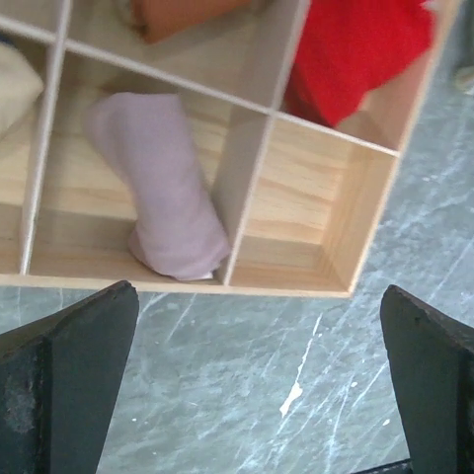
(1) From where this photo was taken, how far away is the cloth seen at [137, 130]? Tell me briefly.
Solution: Along the camera's viewing axis, the cloth seen at [137, 130] is 8.2 in out.
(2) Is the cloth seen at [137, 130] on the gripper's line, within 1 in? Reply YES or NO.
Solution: NO
